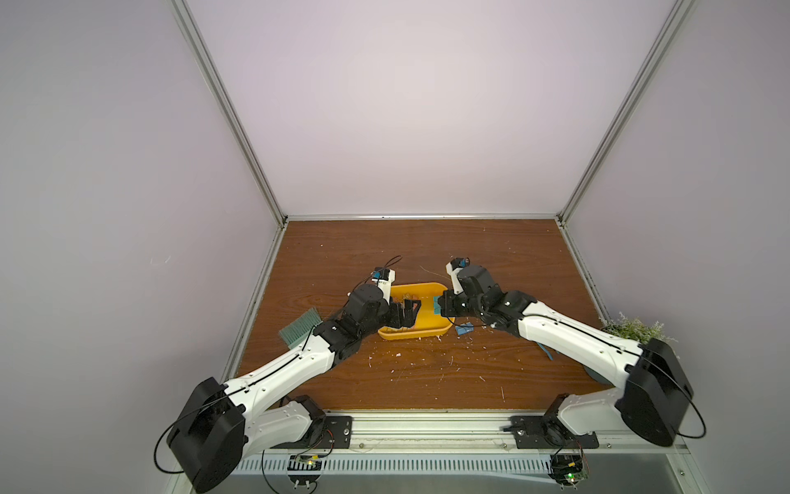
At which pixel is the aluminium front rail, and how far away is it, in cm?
(431, 432), 75.9 cm
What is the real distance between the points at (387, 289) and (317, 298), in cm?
38.3
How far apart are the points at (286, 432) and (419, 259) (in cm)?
67.5
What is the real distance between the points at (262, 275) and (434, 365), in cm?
71.8
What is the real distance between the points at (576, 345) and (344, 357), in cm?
41.8
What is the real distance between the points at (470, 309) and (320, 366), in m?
0.338
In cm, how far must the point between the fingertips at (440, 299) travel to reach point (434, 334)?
14.2
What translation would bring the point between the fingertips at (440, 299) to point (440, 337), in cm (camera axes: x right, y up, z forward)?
0.9, -13.1, 7.9
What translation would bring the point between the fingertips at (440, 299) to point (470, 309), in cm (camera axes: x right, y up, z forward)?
5.2, 0.5, -15.4
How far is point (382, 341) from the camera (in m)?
0.900
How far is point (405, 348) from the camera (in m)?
0.886
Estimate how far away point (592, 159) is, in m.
1.053
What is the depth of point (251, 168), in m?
1.056
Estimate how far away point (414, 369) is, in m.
0.849
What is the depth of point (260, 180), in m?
1.100
